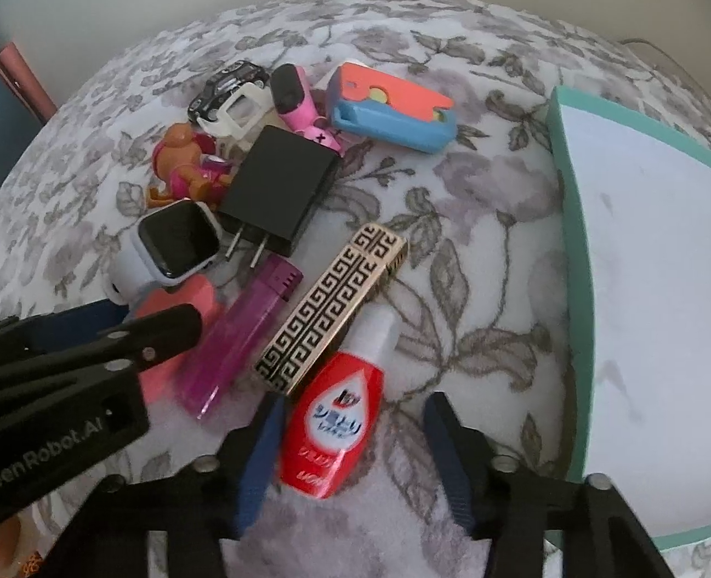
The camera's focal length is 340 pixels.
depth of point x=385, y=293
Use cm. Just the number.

14.5

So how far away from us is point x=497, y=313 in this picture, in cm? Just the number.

13.3

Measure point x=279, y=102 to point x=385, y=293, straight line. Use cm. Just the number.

10.9

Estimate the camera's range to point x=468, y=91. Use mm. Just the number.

186

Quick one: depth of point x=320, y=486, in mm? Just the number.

101

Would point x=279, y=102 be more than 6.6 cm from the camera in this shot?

Yes.

